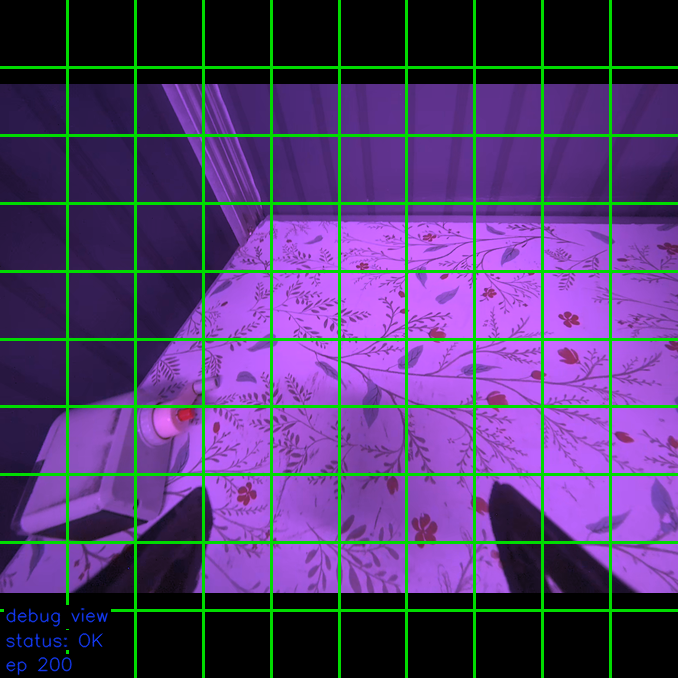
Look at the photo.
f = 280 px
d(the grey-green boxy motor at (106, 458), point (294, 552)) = 5.3 inches
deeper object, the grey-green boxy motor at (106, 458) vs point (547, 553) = the grey-green boxy motor at (106, 458)
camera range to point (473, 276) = 11.8 inches
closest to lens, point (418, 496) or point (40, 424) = point (418, 496)
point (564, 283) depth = 10.7 inches
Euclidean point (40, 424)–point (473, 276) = 17.2 inches
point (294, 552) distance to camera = 7.3 inches
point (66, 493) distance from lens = 7.1 inches
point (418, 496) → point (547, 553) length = 5.3 inches
